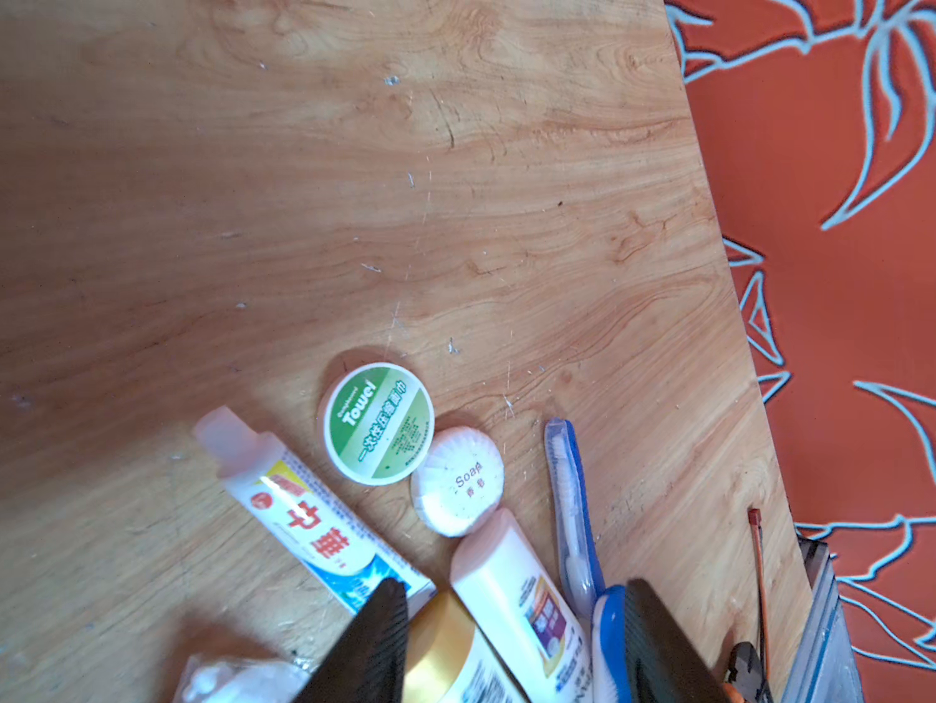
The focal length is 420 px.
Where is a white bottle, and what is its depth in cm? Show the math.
Position in the image: (525, 623)
Edges: (494, 647), (566, 603)
Span in the image = sqrt((566 - 494)^2 + (647 - 603)^2) = 84 px
Actual span ≈ 4.0 cm
Depth = focal length * actual span / span in the image = 420 * 4.0 / 84 = 20.0 cm
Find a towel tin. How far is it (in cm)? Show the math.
Position in the image: (380, 423)
Edges: (359, 368), (397, 481)
Span in the image = sqrt((397 - 359)^2 + (481 - 368)^2) = 119 px
Actual span ≈ 4.5 cm
Depth = focal length * actual span / span in the image = 420 * 4.5 / 119 = 15.9 cm
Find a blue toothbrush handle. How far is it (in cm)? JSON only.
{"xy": [608, 655], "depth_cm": 20.6}
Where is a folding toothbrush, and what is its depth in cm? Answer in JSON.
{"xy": [571, 513], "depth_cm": 23.0}
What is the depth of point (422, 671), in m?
0.155
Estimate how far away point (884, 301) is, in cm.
41.4
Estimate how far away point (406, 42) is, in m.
0.202
